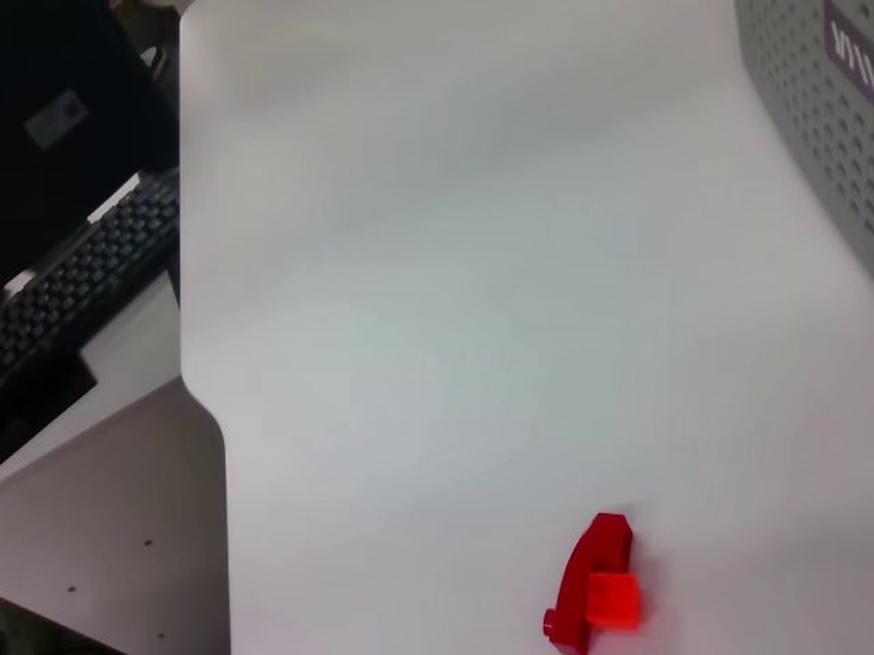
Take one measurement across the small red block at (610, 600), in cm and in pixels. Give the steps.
Actual span ~ 1.7 cm
Endpoints: (588, 599), (640, 602)
Span in pixels = sqrt((640 - 588)**2 + (602 - 599)**2) = 52 px
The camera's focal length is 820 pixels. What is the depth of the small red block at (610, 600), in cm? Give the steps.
Distance = focal length * actual span / span in pixels = 820 * 1.7 / 52 = 26.8 cm
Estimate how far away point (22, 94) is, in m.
0.67
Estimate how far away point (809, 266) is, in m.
0.33
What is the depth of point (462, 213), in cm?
42.2
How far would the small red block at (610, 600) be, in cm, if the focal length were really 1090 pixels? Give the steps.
Distance = focal length * actual span / span in pixels = 1090 * 1.7 / 52 = 35.6 cm
